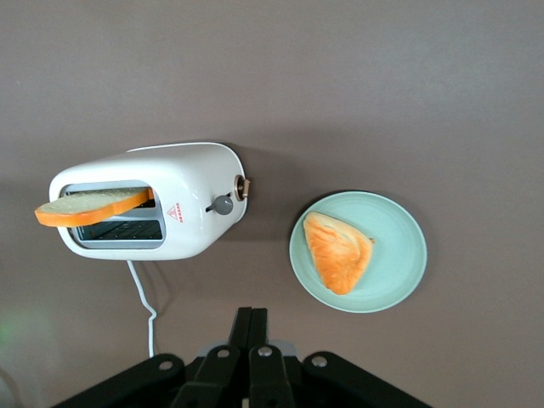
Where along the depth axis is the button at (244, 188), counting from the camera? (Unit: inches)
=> 18.8 inches
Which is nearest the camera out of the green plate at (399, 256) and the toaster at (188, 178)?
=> the toaster
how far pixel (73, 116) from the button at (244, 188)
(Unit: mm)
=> 345 millimetres
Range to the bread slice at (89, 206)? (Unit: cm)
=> 35.7 centimetres
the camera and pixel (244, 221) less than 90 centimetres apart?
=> yes
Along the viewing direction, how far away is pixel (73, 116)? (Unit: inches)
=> 22.3 inches
